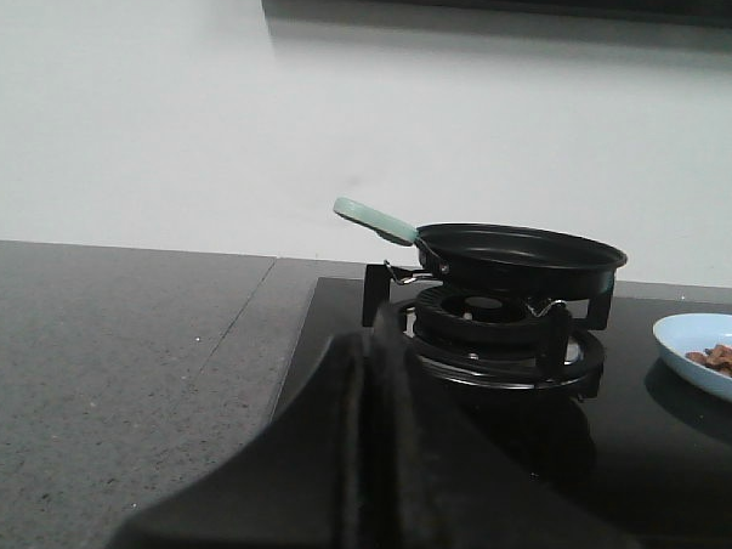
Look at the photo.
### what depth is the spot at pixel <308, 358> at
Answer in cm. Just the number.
44.8

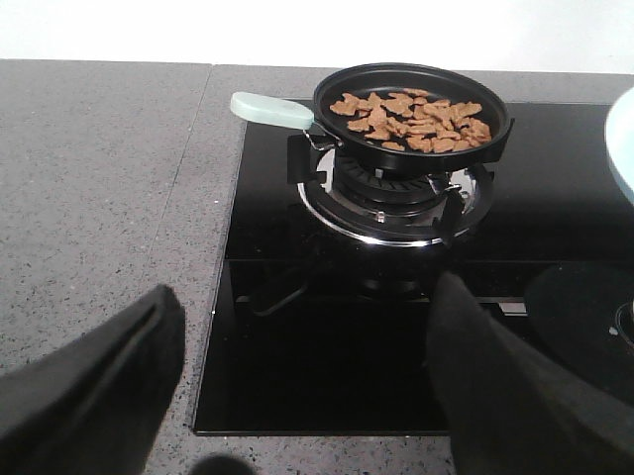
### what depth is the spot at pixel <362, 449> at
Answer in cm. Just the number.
28.3

